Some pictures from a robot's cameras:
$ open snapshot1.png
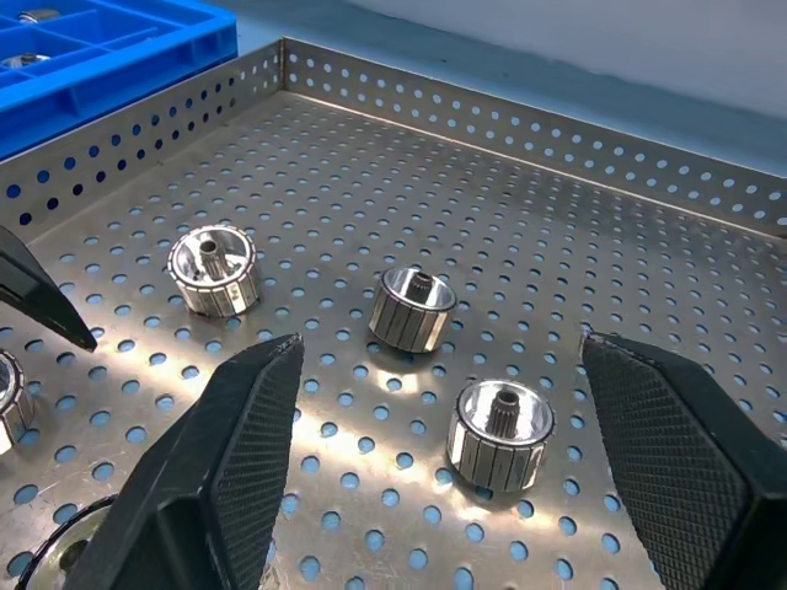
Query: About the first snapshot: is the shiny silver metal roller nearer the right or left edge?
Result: left
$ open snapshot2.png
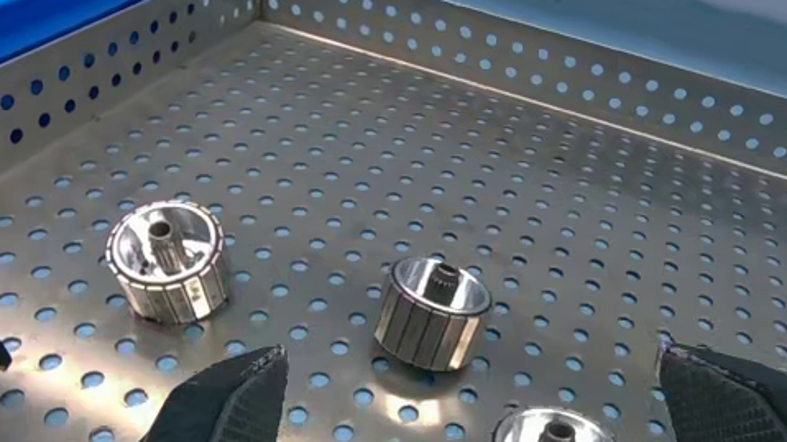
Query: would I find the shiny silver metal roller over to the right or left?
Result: left
